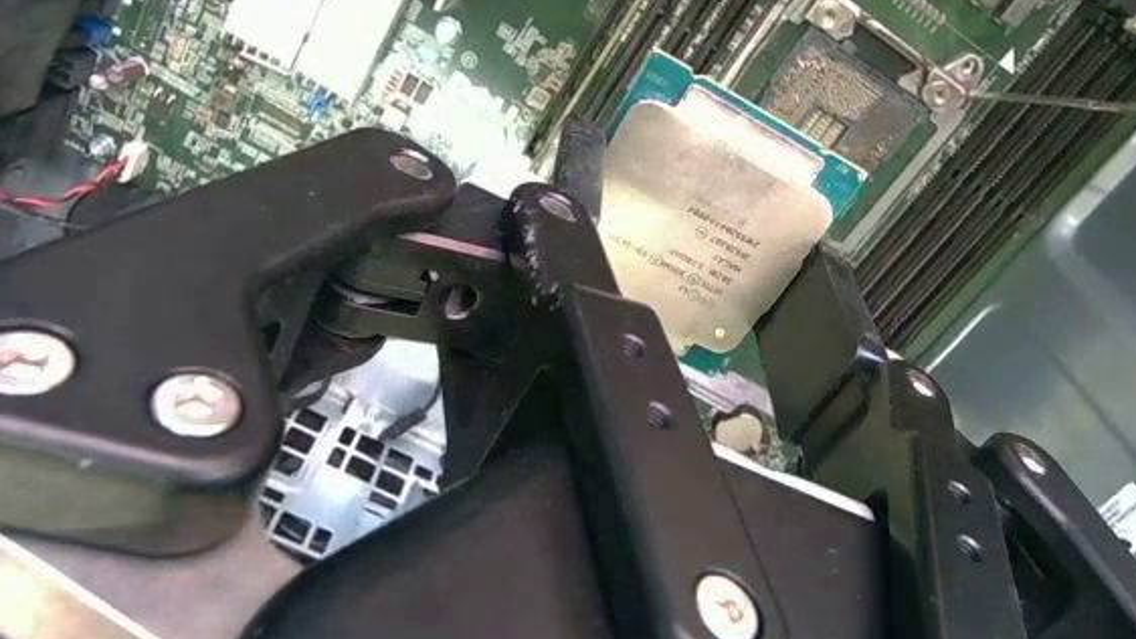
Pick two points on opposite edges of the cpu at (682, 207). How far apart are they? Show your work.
Physical size ≈ 4.1 cm
Edge pixels: (602, 160), (794, 274)
Size in pixels = √((794 − 602)² + (274 − 160)²) = 223 px
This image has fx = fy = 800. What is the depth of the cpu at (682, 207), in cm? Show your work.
Distance = focal length × physical size ÷ size in pixels = 800 × 4.1 ÷ 223 = 14.7 cm
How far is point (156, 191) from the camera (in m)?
0.28
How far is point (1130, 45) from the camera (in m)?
0.25
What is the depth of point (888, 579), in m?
0.08
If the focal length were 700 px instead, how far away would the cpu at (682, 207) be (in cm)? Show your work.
Distance = focal length × physical size ÷ size in pixels = 700 × 4.1 ÷ 223 = 12.9 cm
